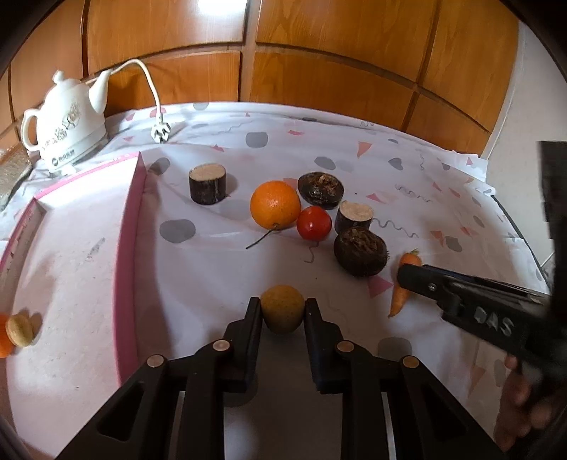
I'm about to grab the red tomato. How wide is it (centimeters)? about 2.9 cm
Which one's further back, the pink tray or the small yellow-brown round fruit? the pink tray
